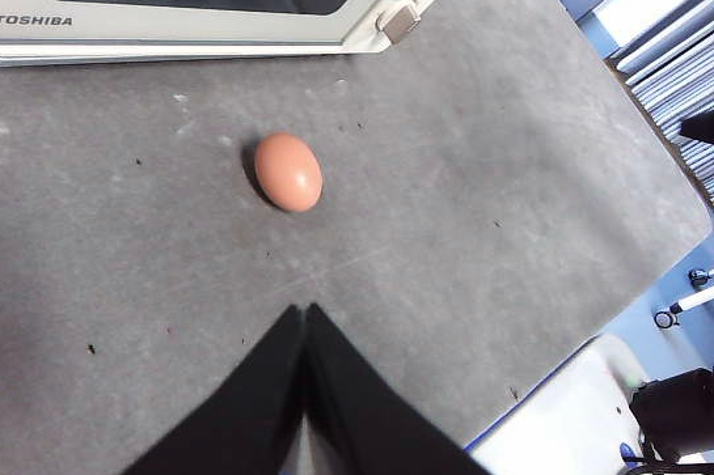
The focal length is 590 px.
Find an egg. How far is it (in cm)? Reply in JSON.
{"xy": [288, 173], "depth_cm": 40.4}
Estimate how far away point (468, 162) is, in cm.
59.5
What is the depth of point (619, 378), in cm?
54.1
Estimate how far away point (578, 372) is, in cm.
51.5
